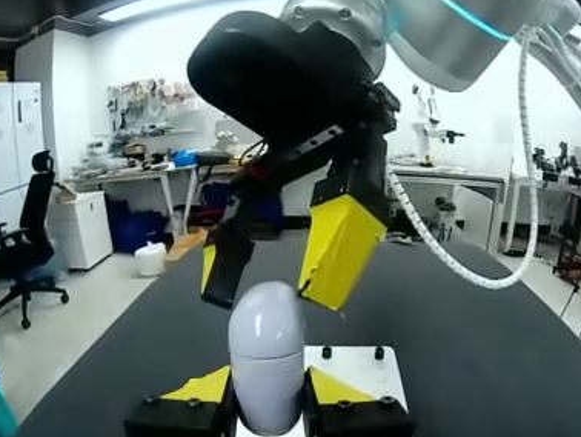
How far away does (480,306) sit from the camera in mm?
432

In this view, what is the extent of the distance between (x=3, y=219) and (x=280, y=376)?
329.9 centimetres

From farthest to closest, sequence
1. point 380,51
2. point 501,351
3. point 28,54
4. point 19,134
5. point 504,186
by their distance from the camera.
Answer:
1. point 28,54
2. point 19,134
3. point 504,186
4. point 501,351
5. point 380,51

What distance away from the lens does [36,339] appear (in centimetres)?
142.0

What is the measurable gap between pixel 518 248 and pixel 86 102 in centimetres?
498.2

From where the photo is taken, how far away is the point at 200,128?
308.4cm

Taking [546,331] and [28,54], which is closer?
[546,331]

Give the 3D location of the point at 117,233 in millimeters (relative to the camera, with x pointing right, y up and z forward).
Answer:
(-1593, -110, 2697)

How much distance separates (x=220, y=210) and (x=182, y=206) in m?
0.481

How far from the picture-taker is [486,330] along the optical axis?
373mm

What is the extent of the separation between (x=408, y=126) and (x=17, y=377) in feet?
11.468

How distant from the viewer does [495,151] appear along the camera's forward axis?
2.563m

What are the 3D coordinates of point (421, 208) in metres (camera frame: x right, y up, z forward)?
(1.296, 0.116, 3.023)

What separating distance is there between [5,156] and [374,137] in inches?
133.01

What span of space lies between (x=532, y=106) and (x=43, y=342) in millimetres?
4629

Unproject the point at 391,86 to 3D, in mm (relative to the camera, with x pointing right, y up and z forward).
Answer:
(949, 1248, 2783)

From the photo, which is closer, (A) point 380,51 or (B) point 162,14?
(A) point 380,51

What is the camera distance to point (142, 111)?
3.094 metres

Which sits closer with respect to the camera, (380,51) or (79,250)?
(380,51)

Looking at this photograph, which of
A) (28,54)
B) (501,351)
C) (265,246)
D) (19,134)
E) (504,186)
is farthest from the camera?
(28,54)

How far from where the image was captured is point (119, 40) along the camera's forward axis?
2.966 metres

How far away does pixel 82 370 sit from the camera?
12.05 inches

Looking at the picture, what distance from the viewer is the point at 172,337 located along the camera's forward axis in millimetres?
388
